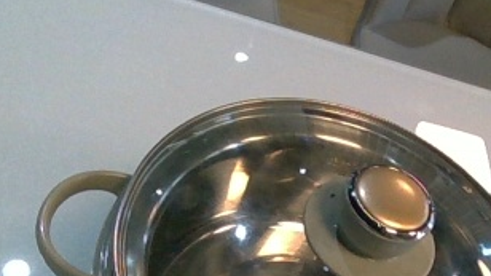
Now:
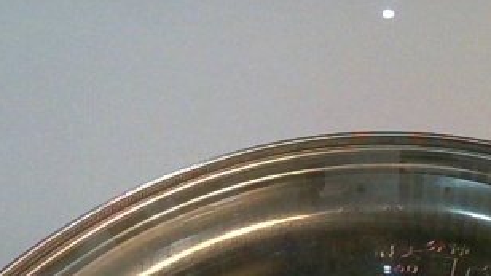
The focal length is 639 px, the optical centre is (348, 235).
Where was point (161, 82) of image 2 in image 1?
[162, 59]
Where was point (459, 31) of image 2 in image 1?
[353, 81]
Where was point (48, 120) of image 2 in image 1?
[82, 61]
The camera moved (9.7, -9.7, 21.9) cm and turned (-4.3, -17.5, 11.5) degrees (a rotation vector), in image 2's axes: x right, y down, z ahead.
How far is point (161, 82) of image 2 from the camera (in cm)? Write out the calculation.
Same point in image 1: (162, 59)
Lens distortion: small
With the camera's turn undone = (162, 59) rotated by (4.3, 17.5, -11.5) degrees = (324, 37)
Parallax in x = 324 − 161 = 163 px
Pixels from centre = 324 − 348 = -24 px
Depth = (focal length × move right − pixels from centre × move ahead) / parallax = (639 × 9.7 − (-24) × 21.9) / 163 = (6198.3 − (-525.6)) / 163 = 6723.9 / 163 = 41.3 cm
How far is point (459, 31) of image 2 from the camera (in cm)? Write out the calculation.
Same point in image 1: (353, 81)
Lens distortion: small
With the camera's turn undone = (353, 81) rotated by (4.3, 17.5, -11.5) degrees = (517, 3)
Parallax in x = 517 − 459 = 58 px
Pixels from centre = 517 − 348 = 169 px
Depth = (focal length × move right − pixels from centre × move ahead) / parallax = (639 × 9.7 − 169 × 21.9) / 58 = (6198.3 − 3701.1) / 58 = 2497.2 / 58 = 43.1 cm
